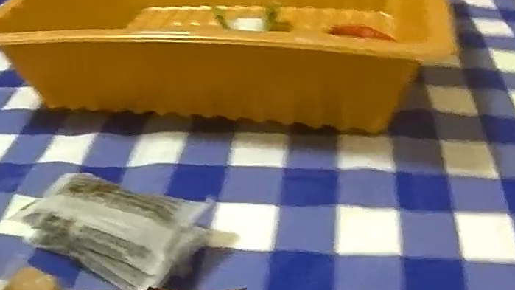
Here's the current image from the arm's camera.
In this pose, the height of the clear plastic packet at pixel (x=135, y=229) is 0.9 in.
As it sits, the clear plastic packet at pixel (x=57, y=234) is 0.7 in tall.
